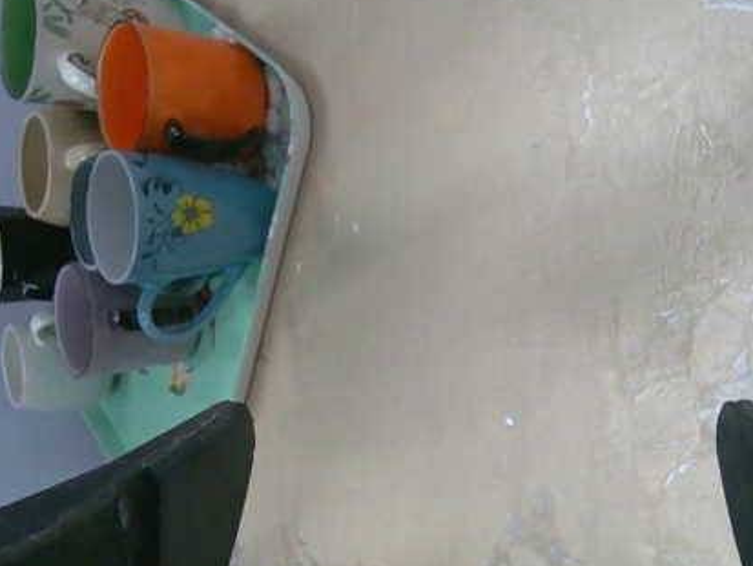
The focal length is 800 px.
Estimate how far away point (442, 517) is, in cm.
45.5
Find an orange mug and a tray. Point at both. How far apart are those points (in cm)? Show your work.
Orange mug: at (179, 86), depth ~ 49.2 cm
Tray: at (157, 397), depth ~ 71.7 cm
Gap across the image ~ 23.7 cm
Depth gap = 71.7 - 49.2 = 22.5 cm
Total distance = sqrt(gap across the image**2 + depth gap**2) = sqrt(23.7**2 + 22.5**2) = 32.7 cm
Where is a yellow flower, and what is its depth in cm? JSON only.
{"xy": [195, 214], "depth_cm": 48.7}
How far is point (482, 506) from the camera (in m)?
0.431
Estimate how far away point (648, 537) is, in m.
0.356
